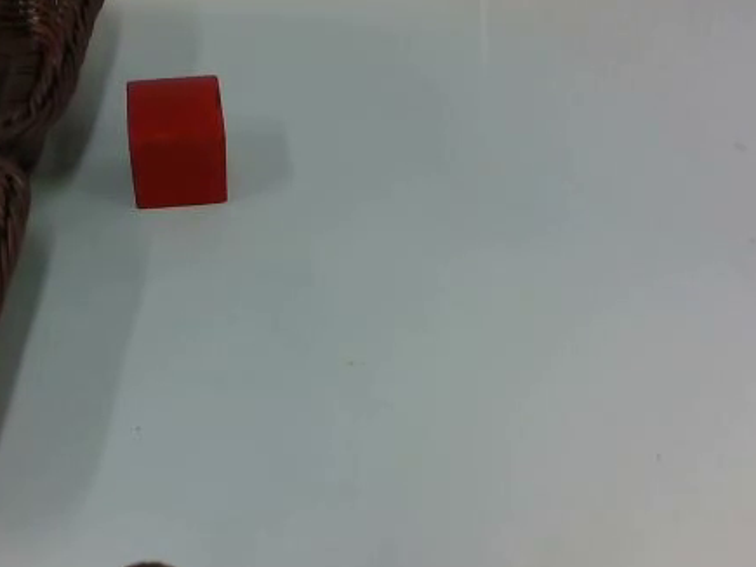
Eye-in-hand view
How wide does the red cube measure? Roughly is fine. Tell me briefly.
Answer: Around 49 mm, I'd say.
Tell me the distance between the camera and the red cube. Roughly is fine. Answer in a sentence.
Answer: It's roughly 540 mm from the lens.
